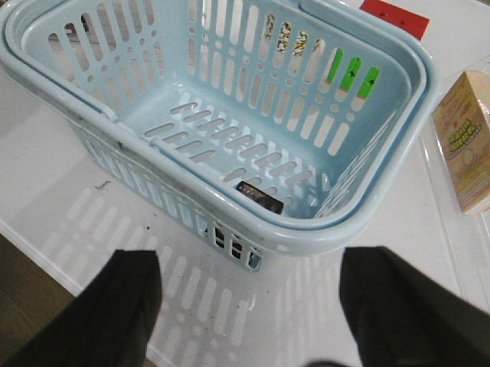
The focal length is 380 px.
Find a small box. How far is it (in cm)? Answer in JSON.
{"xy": [462, 115], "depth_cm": 45.9}
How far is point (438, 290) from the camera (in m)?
0.084
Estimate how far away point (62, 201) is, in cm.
41.4
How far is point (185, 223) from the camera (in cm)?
38.8
